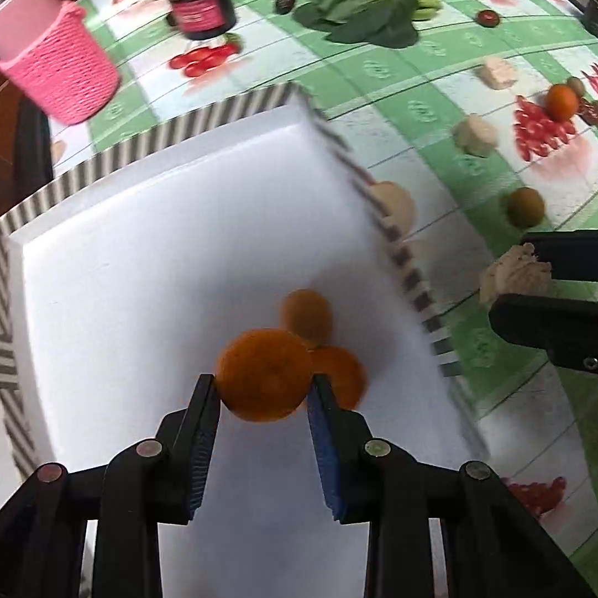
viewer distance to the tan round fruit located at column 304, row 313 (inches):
6
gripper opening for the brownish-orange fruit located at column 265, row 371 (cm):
3
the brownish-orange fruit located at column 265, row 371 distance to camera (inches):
4
